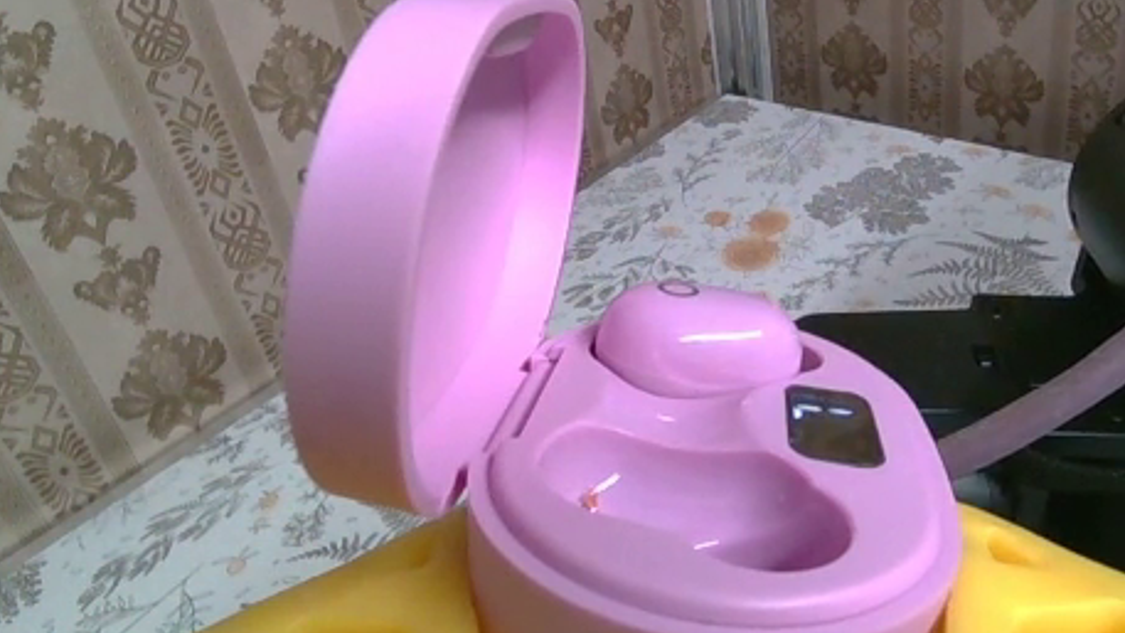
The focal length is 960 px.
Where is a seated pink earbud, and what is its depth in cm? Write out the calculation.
Position in the image: (673, 336)
Edge pixels: (596, 339), (798, 339)
Span in the image = 798 - 596 = 202 px
True span ~ 2.0 cm
Distance from the camera = focal length * true span / span in the image = 960 * 2.0 / 202 = 9.5 cm
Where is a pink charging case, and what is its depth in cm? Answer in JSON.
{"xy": [712, 567], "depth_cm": 6.3}
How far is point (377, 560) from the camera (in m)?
0.077
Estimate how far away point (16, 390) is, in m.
0.508
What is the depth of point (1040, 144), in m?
0.795
